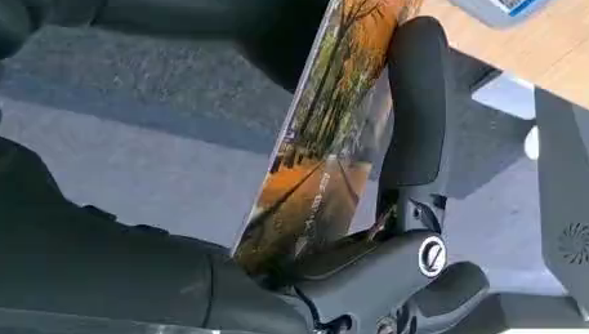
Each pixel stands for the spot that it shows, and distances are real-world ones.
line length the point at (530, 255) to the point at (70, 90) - 6.8ft
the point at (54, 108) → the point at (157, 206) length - 1.6ft
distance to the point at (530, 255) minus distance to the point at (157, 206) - 2.7ft
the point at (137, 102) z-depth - 4.2ft
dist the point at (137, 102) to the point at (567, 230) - 3.2ft
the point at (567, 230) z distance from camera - 3.7ft
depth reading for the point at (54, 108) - 4.1ft
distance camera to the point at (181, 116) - 4.4ft
